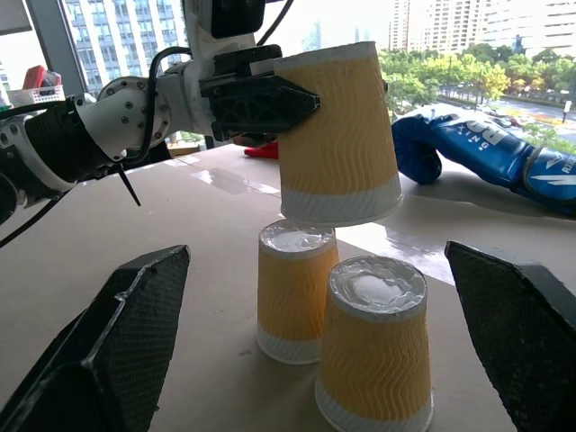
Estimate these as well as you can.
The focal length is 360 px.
Question: Work out how far pixel column 318, row 201 is from the camera's viewpoint. (in inches) Leave out the unit.
Answer: 8.0

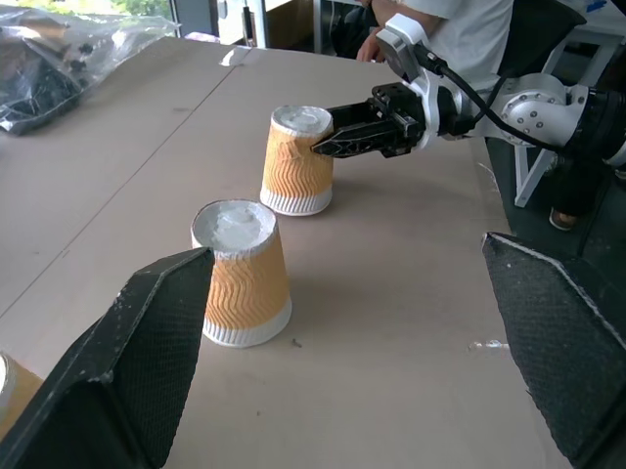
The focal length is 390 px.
Question: Work out how far pixel column 590, row 397 is from the camera's viewpoint. (in inches) Leave out the unit.
Answer: 2.5

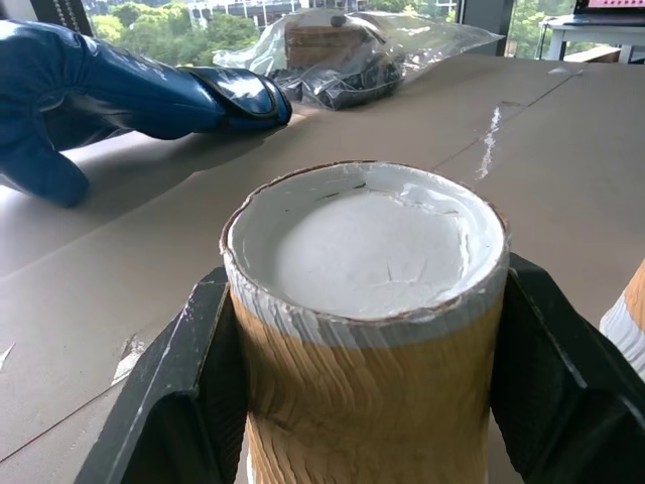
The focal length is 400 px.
Question: Work out how far pixel column 418, row 35 is from the camera's viewpoint. (in inches) Leave out the unit.
Answer: 23.2

